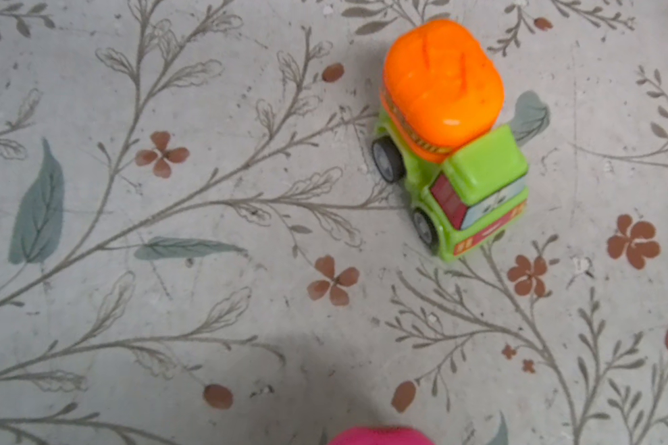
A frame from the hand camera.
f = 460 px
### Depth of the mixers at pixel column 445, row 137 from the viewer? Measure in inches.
roughly 4.3 in

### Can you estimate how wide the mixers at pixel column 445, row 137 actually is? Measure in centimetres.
roughly 3.9 cm

